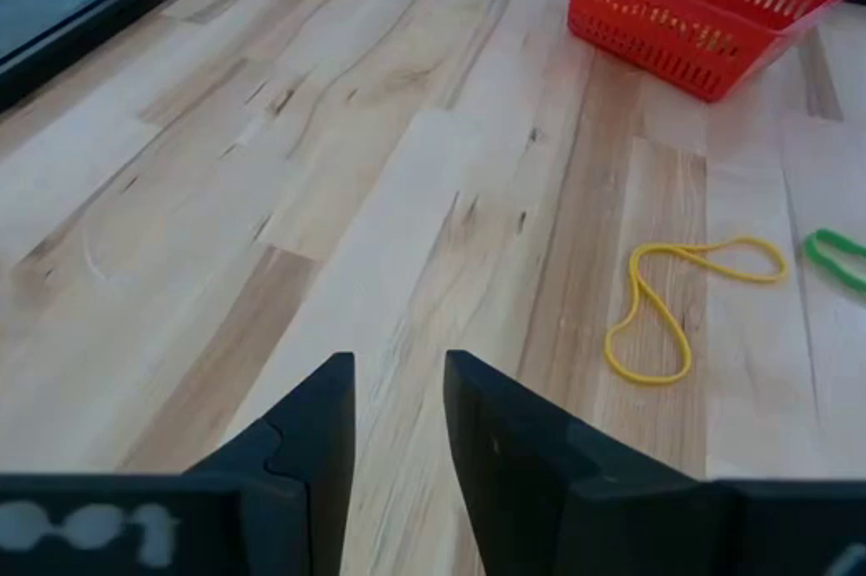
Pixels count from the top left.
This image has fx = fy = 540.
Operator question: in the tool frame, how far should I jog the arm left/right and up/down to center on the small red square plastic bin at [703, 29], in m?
right: 0.209; up: 0.091
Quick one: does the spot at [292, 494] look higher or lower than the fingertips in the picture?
lower
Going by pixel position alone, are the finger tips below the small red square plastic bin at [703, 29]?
yes
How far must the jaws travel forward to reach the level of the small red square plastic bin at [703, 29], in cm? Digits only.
27.8
